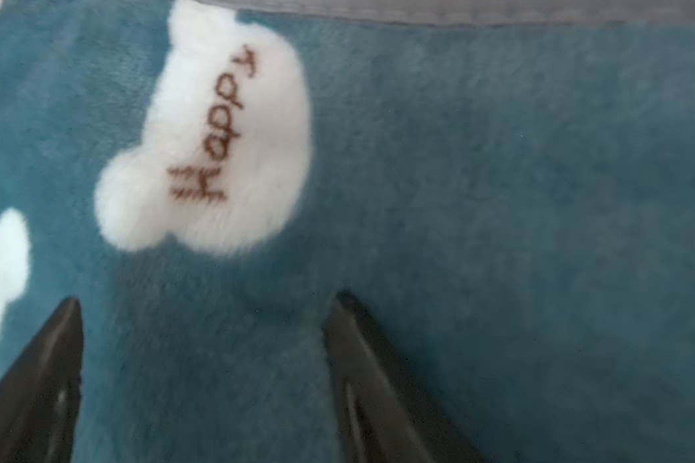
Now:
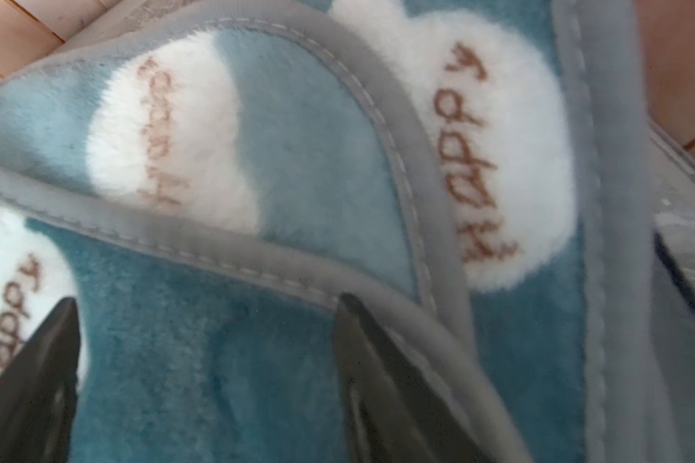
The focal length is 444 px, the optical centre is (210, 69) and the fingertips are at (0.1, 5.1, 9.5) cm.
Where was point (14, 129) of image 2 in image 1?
out of view
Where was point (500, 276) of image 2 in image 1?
out of view
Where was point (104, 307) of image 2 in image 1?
[339, 81]
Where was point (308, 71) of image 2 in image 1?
out of view
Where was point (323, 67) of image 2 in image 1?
out of view
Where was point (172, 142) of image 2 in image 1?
out of view
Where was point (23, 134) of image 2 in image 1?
out of view
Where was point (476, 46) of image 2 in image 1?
out of view
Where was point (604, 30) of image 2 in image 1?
out of view
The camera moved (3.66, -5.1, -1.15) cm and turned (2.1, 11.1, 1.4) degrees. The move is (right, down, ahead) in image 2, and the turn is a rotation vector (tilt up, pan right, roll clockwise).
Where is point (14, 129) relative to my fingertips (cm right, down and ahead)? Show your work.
In image 1: out of view, so can't triangulate
Depth ≈ 16.1 cm
Right of the camera ≈ -7.1 cm
Down from the camera ≈ 2.0 cm
From the fingertips = (right, down, depth) - fingertips = (-7.1, 2.0, 16.1) - (0.1, 5.1, 9.5) = (-7.2, -3.1, 6.6) cm
Between the fingers? no
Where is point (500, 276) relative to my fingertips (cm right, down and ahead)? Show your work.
In image 1: out of view, so can't triangulate
Depth ≈ 9.3 cm
Right of the camera ≈ 6.1 cm
Down from the camera ≈ 4.0 cm
From the fingertips = (right, down, depth) - fingertips = (6.1, 4.0, 9.3) - (0.1, 5.1, 9.5) = (6.0, -1.1, -0.2) cm
Between the fingers? no
